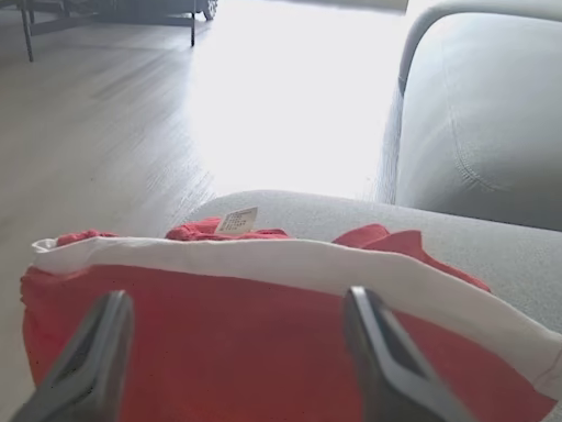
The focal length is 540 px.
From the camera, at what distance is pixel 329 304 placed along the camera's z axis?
0.620 feet

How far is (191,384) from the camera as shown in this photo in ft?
0.64

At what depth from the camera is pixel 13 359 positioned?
2.407 ft

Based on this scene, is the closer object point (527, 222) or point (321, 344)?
point (321, 344)

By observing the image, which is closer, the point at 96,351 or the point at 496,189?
the point at 96,351

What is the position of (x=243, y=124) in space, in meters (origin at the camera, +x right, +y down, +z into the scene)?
(-0.111, -0.240, 1.494)

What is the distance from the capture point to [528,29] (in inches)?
47.97

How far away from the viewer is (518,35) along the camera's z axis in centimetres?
115.2

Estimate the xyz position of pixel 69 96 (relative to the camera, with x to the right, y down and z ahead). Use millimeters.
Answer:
(-648, -352, 1584)

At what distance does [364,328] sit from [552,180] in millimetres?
598

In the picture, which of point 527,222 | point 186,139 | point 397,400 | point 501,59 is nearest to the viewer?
point 397,400

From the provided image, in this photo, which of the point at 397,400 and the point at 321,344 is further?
the point at 321,344

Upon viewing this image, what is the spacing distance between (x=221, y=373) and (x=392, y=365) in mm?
119

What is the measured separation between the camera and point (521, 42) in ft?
3.61

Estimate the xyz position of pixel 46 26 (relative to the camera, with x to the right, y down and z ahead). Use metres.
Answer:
(-0.913, -0.717, 2.004)

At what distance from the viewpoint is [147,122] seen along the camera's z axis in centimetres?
145.6

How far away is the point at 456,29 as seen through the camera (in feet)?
4.04

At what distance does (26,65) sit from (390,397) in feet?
6.56

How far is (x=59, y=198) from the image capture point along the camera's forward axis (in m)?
1.10

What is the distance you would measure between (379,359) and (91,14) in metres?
2.60

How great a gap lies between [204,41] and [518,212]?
1821mm

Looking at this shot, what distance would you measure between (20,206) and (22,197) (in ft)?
0.12

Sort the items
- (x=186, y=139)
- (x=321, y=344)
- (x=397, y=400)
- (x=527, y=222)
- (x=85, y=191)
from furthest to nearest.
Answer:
(x=186, y=139), (x=85, y=191), (x=527, y=222), (x=321, y=344), (x=397, y=400)
